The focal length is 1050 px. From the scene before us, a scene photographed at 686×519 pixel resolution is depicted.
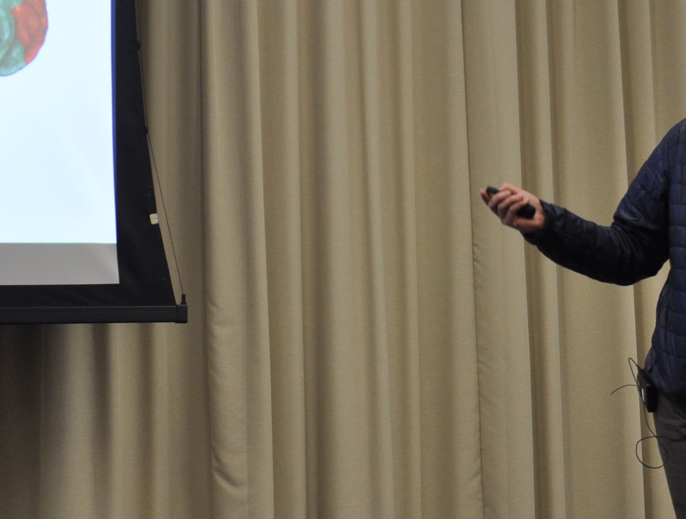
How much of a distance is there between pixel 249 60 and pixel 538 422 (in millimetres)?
1161

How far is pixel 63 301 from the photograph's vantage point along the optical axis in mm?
2052

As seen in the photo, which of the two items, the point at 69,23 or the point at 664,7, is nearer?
the point at 69,23

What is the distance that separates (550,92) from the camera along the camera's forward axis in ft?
9.20

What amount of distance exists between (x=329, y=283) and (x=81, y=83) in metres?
0.74

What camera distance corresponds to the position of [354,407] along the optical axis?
2462mm

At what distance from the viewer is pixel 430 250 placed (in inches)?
104

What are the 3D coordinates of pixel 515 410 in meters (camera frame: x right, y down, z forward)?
(0.42, 0.36, 2.62)

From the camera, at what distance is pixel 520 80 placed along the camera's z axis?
2.78 metres

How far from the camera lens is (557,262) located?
2086 millimetres

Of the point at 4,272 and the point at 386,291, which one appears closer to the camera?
the point at 4,272

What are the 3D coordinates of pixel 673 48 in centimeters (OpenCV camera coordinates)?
(90, -58, 290)

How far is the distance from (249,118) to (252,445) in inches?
29.3

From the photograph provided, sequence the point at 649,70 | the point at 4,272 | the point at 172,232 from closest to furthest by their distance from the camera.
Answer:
1. the point at 4,272
2. the point at 172,232
3. the point at 649,70

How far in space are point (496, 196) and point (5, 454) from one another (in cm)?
122

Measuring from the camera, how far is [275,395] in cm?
246

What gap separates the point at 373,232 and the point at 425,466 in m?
0.59

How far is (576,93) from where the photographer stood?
110 inches

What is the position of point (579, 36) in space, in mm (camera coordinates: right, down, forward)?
(633, -601, 2842)

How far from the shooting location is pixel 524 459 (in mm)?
2607

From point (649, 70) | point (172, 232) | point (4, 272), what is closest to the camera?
point (4, 272)

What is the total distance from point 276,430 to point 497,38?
1117 millimetres

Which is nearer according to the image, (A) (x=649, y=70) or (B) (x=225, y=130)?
(B) (x=225, y=130)
